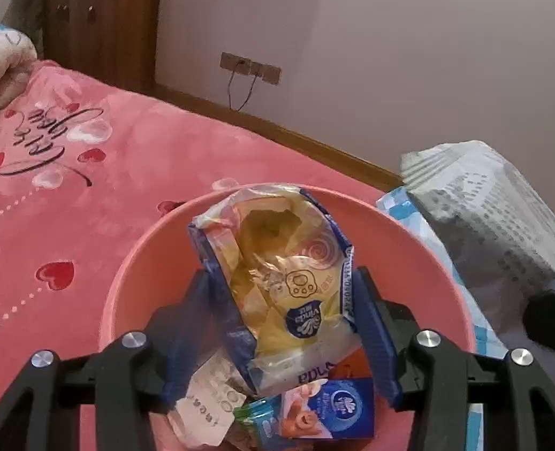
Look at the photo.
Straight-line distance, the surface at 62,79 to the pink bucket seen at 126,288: 97 cm.
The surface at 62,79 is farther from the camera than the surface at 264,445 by 55 cm.
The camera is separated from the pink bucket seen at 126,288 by 17 cm.
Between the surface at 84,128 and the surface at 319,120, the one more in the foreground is the surface at 84,128.
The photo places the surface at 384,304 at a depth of 10 cm.
